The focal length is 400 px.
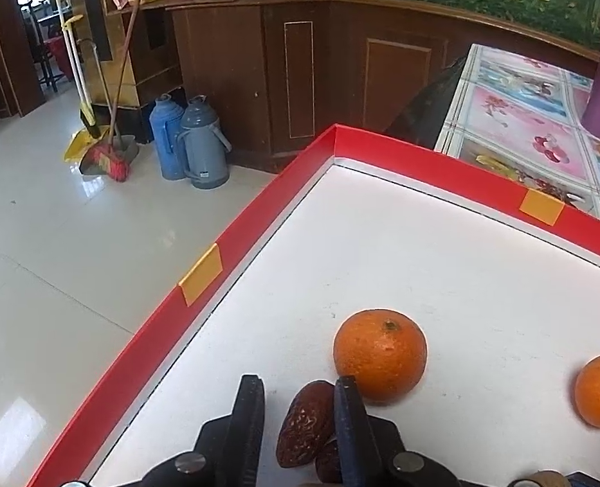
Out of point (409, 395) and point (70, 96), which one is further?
point (70, 96)

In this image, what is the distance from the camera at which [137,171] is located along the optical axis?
5.802 ft

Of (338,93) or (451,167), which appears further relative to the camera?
(338,93)

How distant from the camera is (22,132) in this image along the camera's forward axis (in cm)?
238.2

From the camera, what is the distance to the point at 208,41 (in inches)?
53.61

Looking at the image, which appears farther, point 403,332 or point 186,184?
point 186,184

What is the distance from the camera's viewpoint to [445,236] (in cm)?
20.8

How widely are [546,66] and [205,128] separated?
1.222 m

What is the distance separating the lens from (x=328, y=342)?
15.7 centimetres

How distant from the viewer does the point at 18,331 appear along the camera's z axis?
3.604 feet

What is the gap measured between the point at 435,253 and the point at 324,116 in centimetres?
144.6

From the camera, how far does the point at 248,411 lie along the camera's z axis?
97 millimetres

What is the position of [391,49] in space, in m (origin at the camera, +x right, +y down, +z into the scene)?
(0.314, -0.683, 1.246)

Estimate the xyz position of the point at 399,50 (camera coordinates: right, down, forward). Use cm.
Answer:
(34.1, -67.7, 123.4)

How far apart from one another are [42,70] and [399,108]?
10.942 ft

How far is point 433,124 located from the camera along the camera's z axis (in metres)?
0.321

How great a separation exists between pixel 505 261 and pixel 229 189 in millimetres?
1481

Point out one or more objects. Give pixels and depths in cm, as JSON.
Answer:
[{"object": "date", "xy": [300, 425], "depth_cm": 11.6}, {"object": "orange", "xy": [381, 356], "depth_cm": 12.1}]
